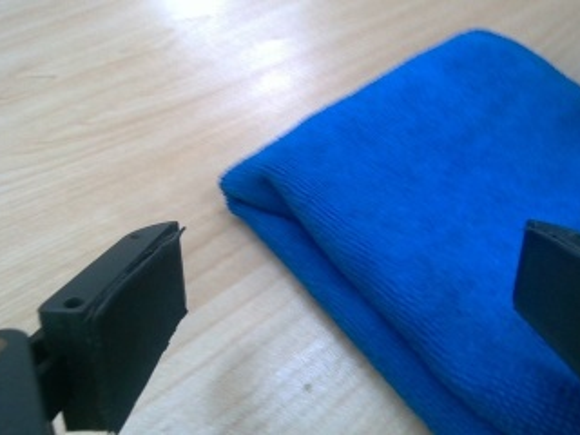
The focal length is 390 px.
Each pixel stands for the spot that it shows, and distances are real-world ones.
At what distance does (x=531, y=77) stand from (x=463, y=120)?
4.4 cm

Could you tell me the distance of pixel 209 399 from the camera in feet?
0.399

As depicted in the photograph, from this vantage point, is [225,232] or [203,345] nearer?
[203,345]

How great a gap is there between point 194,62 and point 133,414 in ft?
0.596

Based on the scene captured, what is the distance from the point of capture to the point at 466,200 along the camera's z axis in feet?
0.448

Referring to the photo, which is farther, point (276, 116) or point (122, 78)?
point (122, 78)

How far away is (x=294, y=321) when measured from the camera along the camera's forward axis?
0.440 ft

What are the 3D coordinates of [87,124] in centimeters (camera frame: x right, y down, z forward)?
(-10.1, -4.7, 20.1)

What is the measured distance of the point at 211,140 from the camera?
0.188 metres

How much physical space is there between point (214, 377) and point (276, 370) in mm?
20

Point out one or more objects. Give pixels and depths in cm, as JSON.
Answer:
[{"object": "cloth", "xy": [484, 209], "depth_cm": 13.5}]

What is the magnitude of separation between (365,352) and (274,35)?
0.195 m

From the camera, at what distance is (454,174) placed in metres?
0.143

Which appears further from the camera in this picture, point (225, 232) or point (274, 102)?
point (274, 102)

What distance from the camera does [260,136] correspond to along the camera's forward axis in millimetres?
188

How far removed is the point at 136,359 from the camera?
0.245ft

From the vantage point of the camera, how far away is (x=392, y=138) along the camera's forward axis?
0.150 m

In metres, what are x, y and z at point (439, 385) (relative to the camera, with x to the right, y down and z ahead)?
(0.042, 0.047, 0.107)
